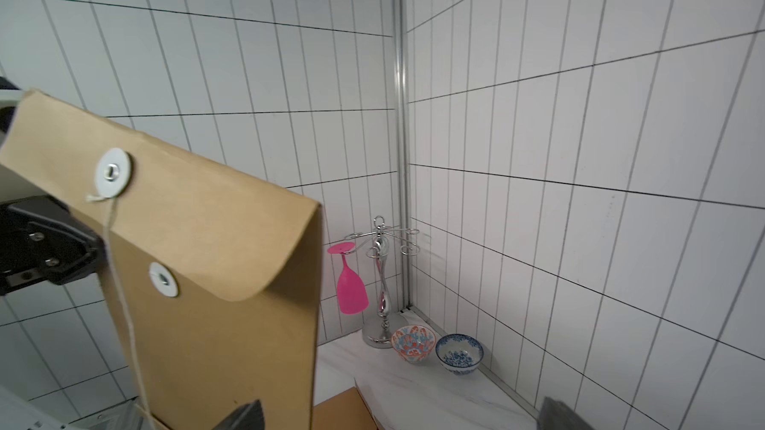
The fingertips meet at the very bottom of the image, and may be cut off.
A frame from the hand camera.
### What's the planar correction from the current tool axis to the small white washer seen at (112,175)? Answer in a sentence.
15.2 centimetres to the left and 5.6 centimetres up should do it.

### What distance along the pointing axis separates the jaws from the small white washer seen at (112,175)? Tell me briefly.
8.9 centimetres.

